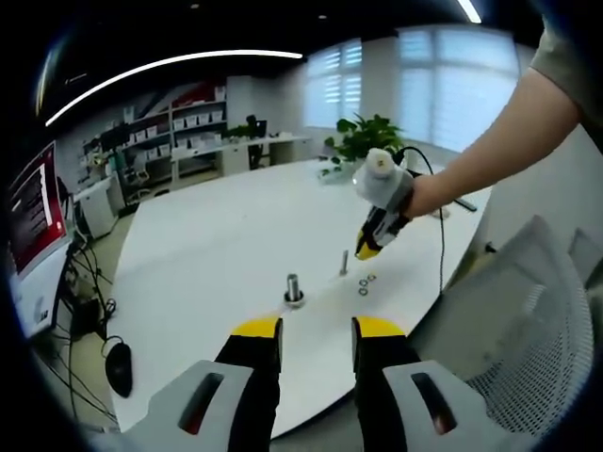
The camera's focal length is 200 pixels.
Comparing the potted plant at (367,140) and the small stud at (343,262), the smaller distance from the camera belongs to the small stud.
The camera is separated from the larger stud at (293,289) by 0.33 m.
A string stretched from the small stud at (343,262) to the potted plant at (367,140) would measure 0.72 m.
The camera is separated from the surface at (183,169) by 3.91 m.
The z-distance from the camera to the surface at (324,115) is 3.42 m.
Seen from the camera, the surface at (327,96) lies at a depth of 3.22 m.
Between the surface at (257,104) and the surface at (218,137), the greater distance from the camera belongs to the surface at (257,104).
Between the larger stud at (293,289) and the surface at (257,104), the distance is 5.62 m.
